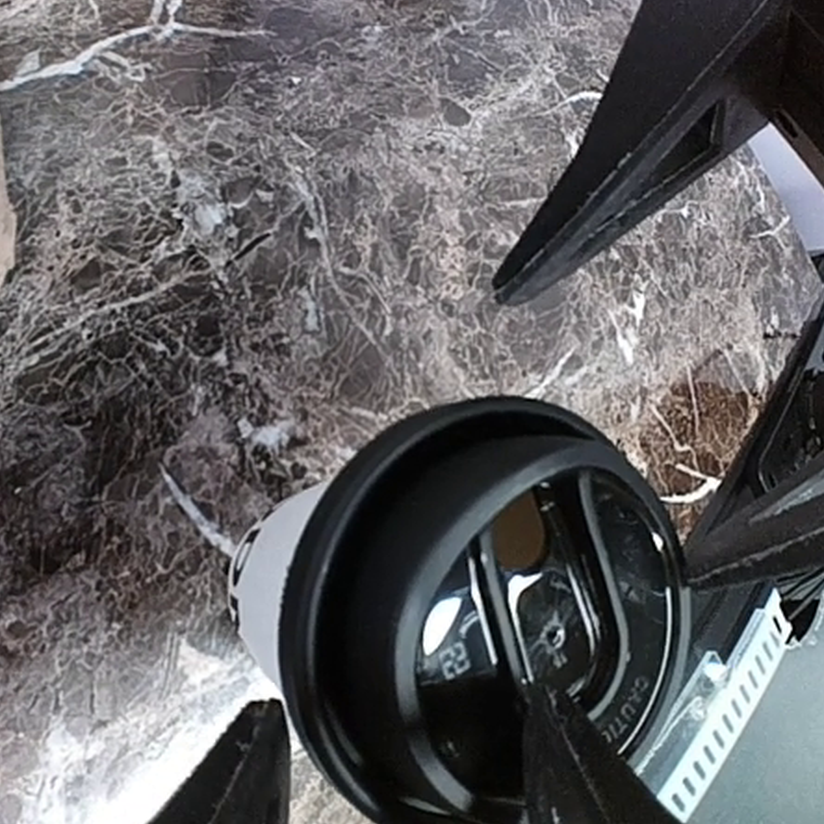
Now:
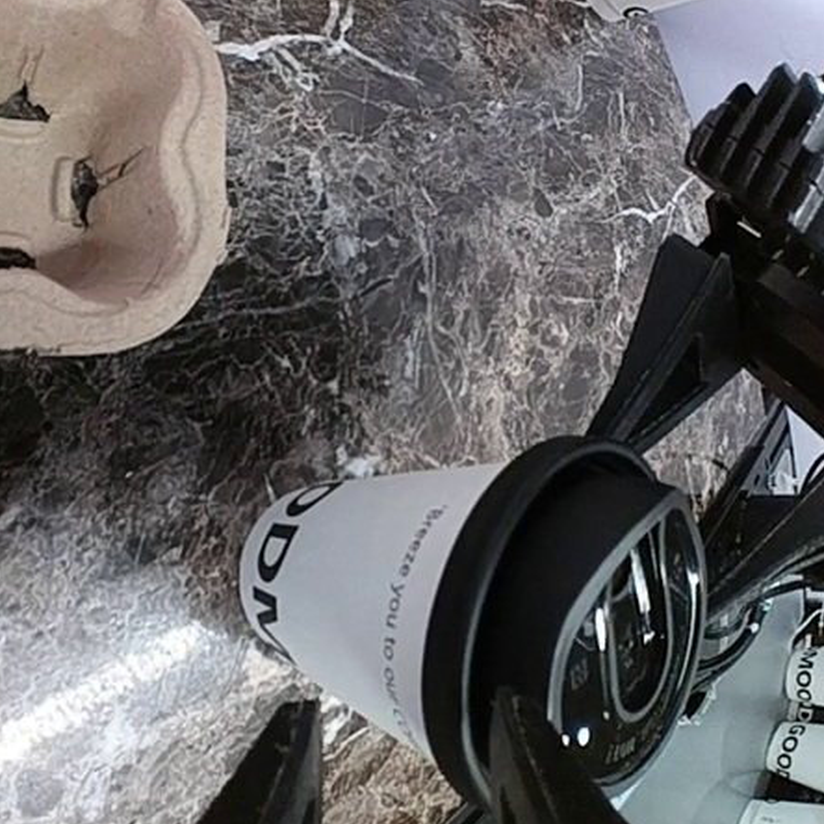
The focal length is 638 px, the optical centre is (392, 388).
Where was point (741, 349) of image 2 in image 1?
moved
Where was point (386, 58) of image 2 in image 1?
[227, 22]
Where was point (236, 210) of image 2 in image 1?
[80, 215]
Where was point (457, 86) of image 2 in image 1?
[319, 24]
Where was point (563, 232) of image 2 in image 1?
[490, 136]
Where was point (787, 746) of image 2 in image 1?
out of view
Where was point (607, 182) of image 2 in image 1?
[541, 73]
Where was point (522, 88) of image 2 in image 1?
[404, 4]
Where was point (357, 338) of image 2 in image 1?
[239, 303]
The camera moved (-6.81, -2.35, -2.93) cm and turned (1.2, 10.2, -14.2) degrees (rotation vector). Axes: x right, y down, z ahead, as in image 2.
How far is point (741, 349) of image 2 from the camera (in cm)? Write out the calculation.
In image 1: it moved, so can't triangulate
Depth: about 19.0 cm
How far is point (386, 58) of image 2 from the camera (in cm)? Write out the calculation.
In image 1: (227, 22)
Lens distortion: too large to triangulate
Depth: about 25.3 cm
